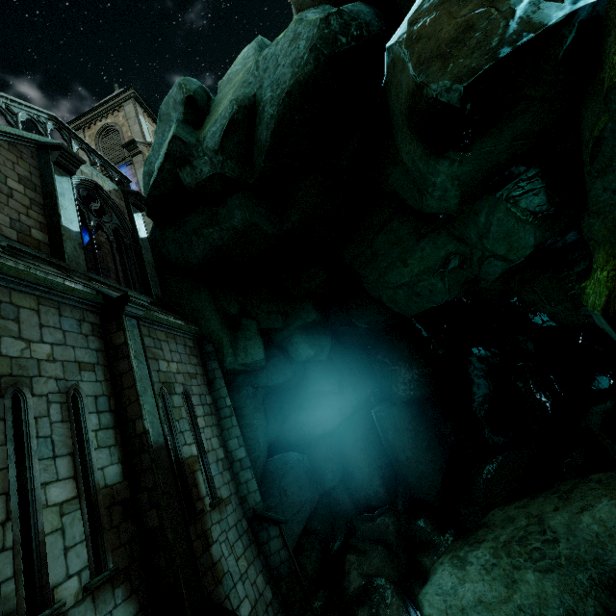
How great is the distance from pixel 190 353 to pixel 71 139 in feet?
28.6

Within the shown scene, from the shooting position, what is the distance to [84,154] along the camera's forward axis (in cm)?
2066

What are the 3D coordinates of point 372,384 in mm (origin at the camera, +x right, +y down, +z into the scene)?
(3640, 4352, 17516)

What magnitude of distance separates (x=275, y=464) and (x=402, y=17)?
15.8m

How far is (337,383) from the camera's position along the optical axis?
52.8ft

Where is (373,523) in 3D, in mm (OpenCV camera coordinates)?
(3291, 10738, 15375)

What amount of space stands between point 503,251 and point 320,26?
662 cm

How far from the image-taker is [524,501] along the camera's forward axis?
27.2 ft

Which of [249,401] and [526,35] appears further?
[249,401]

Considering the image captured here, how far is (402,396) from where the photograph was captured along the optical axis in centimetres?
1706

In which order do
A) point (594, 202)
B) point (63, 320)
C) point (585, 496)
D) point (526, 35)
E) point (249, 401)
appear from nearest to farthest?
point (526, 35) → point (594, 202) → point (63, 320) → point (585, 496) → point (249, 401)

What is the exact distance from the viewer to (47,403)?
5.11 m

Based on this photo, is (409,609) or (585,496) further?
(409,609)

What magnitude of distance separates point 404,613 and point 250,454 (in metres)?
10.4

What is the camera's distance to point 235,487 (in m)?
9.05

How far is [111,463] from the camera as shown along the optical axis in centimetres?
569

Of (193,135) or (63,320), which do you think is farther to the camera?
(193,135)

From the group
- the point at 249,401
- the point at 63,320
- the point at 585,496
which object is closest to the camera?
the point at 63,320

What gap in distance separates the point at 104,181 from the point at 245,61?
22.3 ft

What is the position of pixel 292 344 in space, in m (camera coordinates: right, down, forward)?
(-0.67, 1.52, 12.94)

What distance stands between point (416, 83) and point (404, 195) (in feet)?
11.5

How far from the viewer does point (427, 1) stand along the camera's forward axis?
218 inches

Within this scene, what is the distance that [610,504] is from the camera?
21.1 feet
